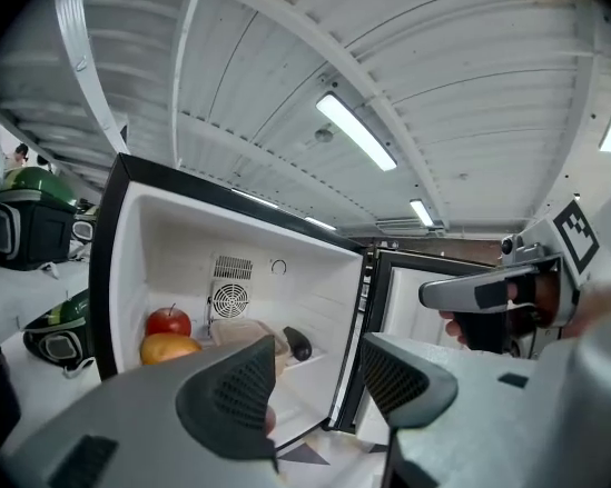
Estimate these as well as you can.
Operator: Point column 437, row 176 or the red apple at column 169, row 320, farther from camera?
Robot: Point column 437, row 176
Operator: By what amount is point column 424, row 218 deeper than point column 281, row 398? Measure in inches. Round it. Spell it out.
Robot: One hundred five inches
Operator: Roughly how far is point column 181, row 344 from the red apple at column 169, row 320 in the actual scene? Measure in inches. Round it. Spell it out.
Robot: Three inches
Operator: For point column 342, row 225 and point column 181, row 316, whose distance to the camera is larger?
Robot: Point column 342, row 225
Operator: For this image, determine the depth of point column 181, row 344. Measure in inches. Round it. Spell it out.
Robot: Seven inches
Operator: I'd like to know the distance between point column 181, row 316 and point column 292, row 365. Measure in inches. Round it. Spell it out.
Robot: Nine inches
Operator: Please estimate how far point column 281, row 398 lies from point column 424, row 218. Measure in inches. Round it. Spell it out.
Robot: One hundred forty-nine inches
